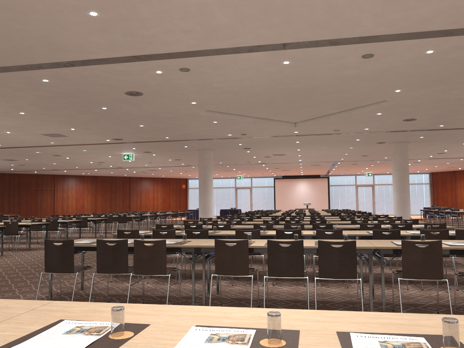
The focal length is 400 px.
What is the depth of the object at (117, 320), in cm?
168.7
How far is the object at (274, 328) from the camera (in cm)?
157.4
